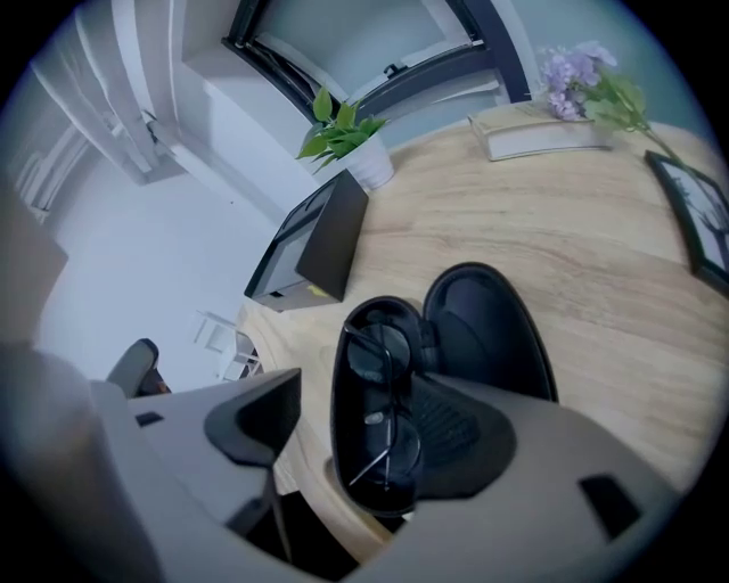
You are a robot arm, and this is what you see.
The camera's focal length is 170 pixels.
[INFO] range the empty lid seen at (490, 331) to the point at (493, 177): 22 cm
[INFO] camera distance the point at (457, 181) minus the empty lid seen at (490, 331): 11 cm
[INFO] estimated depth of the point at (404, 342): 13 cm
